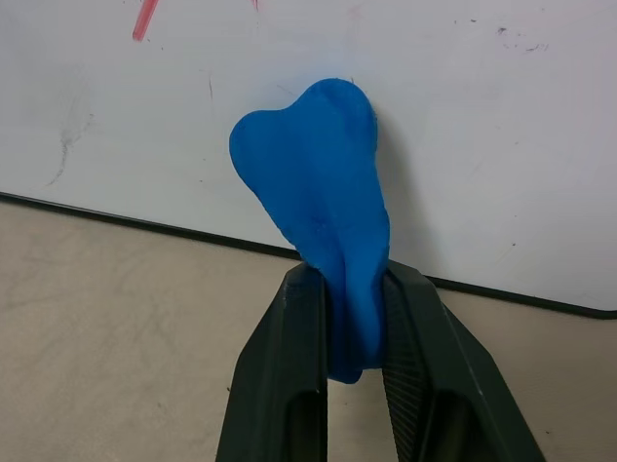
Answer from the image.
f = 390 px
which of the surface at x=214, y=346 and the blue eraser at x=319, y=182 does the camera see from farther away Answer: surface at x=214, y=346
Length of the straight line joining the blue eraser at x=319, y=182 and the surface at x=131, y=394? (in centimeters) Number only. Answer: 9.8
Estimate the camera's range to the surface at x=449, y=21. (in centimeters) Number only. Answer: 8.8
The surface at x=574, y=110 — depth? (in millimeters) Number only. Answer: 97
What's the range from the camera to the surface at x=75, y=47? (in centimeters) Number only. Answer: 10.3
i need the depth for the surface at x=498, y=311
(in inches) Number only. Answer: 5.3
